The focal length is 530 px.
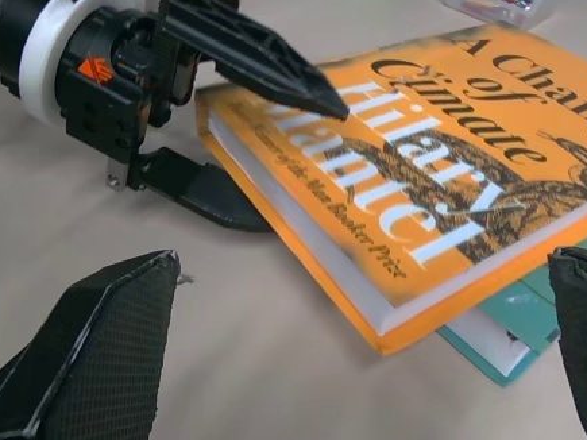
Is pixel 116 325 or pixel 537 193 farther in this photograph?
pixel 537 193

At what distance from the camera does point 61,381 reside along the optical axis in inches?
2.46

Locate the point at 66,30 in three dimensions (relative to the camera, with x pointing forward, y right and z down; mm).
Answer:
(214, -91, -76)

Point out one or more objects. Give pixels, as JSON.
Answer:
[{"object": "teal book", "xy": [522, 330]}]

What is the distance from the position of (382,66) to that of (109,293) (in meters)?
0.257

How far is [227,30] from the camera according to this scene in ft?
0.686

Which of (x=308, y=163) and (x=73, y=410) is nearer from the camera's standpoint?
(x=73, y=410)

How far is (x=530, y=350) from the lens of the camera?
237 millimetres

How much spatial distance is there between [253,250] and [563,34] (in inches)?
15.54

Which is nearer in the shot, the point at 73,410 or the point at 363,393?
the point at 73,410

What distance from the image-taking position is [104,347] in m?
0.071

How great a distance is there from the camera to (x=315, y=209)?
8.66 inches

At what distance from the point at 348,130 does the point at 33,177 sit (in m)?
0.178

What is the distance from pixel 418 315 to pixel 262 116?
0.401 ft

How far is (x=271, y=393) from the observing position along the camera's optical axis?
0.723 feet

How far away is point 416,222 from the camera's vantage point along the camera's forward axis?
21.7 centimetres

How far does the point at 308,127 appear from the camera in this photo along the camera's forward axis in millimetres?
256

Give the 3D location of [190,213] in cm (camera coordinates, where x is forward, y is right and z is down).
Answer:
(28.9, -5.5, -0.3)
